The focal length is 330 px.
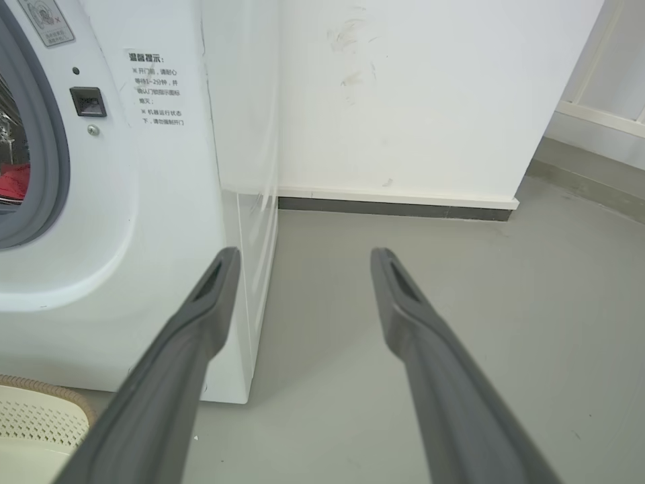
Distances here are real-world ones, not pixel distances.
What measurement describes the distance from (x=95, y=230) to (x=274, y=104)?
0.421 m

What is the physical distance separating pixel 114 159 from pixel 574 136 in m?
1.596

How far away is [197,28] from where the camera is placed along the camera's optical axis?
0.195 metres

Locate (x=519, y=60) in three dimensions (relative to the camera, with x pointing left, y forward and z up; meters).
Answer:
(-0.433, 0.737, 0.399)

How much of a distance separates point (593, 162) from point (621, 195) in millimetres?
223

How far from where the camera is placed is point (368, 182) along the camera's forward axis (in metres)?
0.922

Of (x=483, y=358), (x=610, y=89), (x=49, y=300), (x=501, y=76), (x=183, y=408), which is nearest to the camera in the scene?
(x=183, y=408)

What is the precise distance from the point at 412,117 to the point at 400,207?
25.5 cm

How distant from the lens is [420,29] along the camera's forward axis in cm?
70.0

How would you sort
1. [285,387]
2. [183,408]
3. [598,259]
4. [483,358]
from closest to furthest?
1. [183,408]
2. [285,387]
3. [483,358]
4. [598,259]

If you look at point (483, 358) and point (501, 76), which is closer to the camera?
point (483, 358)

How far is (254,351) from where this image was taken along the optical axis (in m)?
0.552

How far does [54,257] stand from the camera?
338 millimetres

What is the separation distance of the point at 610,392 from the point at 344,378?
1.577 ft

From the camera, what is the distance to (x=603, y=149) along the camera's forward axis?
4.205ft

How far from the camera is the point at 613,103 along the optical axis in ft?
3.853

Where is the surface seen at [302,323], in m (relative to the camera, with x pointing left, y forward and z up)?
(0.043, 0.673, -0.165)

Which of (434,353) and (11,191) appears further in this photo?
(11,191)

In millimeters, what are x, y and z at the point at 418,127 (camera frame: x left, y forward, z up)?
(-234, 828, 284)

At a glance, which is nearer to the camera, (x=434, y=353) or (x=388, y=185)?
(x=434, y=353)

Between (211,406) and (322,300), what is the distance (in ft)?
0.994

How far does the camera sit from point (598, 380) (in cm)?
62.5

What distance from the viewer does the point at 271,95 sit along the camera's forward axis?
567 millimetres
